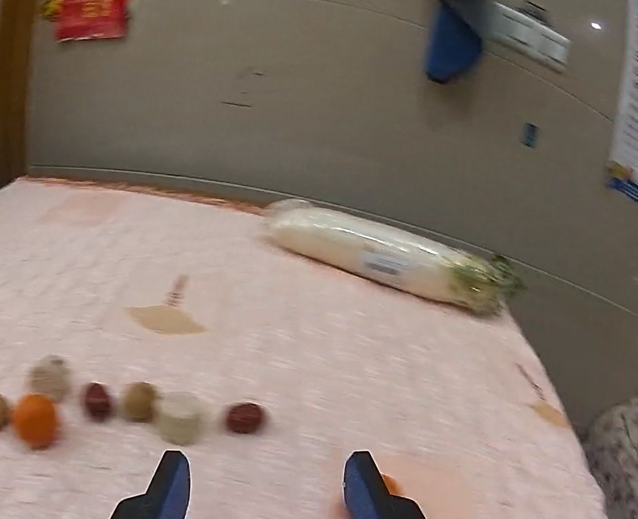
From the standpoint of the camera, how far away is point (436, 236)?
0.831 m

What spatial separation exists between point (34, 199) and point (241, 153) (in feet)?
1.274

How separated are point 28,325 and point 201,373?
16.2 cm

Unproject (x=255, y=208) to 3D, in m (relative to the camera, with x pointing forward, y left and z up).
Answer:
(0.655, 0.099, 0.083)

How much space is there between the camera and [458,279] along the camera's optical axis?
476 millimetres

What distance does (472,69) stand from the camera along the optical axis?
701mm

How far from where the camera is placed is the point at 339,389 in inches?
12.47

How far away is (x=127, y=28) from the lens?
65.9cm

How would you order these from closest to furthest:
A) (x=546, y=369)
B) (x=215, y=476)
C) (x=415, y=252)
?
1. (x=215, y=476)
2. (x=415, y=252)
3. (x=546, y=369)

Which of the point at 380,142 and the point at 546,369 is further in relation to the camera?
the point at 546,369

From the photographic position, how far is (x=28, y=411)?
0.183 metres

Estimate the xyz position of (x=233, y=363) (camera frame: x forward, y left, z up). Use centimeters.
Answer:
(31.3, 6.8, -8.2)

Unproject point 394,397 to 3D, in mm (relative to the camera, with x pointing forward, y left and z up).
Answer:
(325, -65, -111)

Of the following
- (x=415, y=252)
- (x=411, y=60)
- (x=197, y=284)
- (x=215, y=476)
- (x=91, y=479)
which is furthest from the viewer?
(x=411, y=60)

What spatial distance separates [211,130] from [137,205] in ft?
0.830

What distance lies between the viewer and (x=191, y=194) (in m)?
0.662

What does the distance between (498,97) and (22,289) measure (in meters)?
0.831

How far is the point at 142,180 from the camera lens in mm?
778

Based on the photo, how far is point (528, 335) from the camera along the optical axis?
92.1 cm

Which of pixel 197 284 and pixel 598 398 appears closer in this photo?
pixel 197 284

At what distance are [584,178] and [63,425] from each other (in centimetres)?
98.7

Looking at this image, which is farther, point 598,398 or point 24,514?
point 598,398

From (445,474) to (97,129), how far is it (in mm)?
844
